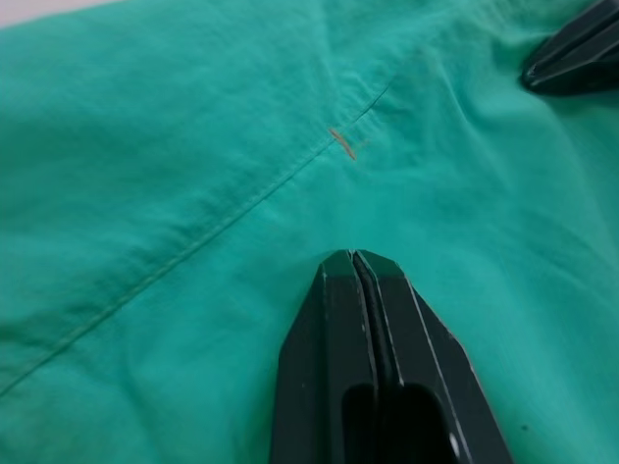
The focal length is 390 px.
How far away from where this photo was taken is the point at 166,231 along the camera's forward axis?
86mm

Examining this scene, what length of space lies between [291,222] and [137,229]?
3.6 centimetres

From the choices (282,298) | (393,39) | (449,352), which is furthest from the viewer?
(393,39)

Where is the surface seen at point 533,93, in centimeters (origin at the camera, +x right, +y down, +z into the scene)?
(8.0, -4.9, 13.7)

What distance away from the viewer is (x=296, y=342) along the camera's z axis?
0.214ft

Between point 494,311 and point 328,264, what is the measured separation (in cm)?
4.8

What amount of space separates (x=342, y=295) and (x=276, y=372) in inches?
0.94

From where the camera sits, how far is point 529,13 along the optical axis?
0.150 metres

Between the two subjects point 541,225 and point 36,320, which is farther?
point 541,225

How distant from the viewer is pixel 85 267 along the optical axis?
77 mm

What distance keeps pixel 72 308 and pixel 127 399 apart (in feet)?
0.068

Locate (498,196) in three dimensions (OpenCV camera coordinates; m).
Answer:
(0.057, -0.011, 0.116)

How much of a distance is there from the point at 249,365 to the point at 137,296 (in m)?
0.028

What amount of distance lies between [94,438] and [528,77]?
6.46 inches

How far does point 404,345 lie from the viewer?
6.2 centimetres

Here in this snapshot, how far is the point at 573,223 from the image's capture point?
0.111m

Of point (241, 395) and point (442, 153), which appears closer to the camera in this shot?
point (241, 395)

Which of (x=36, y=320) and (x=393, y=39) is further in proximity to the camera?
(x=393, y=39)

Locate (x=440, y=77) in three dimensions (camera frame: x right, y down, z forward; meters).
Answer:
(0.042, -0.049, 0.124)

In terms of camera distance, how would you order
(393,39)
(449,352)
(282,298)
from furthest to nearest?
(393,39) → (282,298) → (449,352)

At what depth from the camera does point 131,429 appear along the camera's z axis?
7.2 cm

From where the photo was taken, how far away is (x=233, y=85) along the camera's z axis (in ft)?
0.325

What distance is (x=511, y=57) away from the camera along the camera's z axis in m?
0.140
